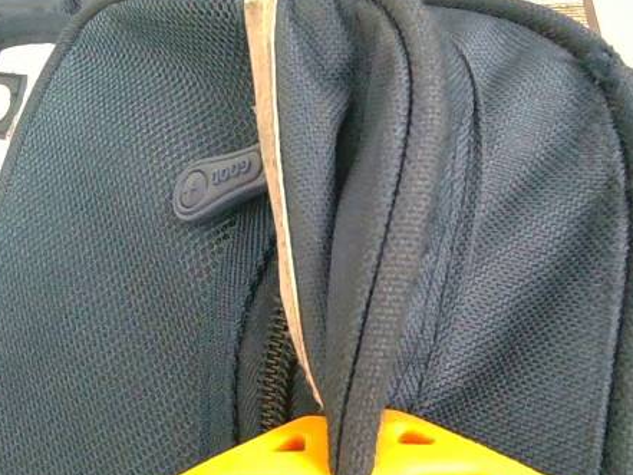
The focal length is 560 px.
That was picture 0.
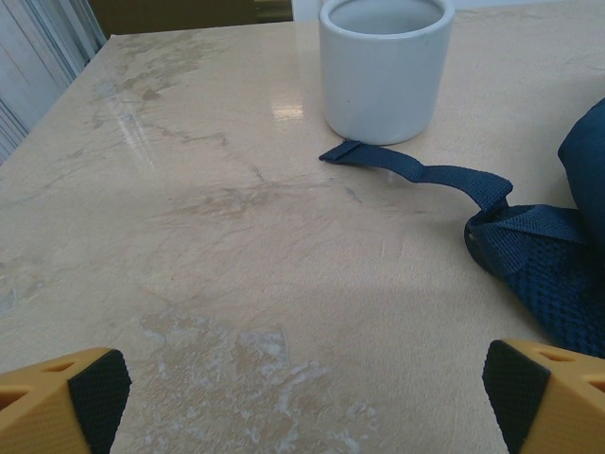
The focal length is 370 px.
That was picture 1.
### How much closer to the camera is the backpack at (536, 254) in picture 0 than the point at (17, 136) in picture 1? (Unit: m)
0.251 metres.

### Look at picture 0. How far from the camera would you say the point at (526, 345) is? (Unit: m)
~0.097 metres.

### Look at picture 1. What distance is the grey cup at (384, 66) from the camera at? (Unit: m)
~0.209 metres.

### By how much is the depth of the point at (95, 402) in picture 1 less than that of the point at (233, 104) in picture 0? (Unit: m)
0.033 metres.

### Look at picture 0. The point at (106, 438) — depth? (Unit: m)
~0.121 metres.

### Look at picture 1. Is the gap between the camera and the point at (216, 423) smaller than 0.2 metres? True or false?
True.

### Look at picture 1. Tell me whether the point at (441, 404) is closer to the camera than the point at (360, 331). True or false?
True.

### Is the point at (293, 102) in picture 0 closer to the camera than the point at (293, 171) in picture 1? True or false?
True.

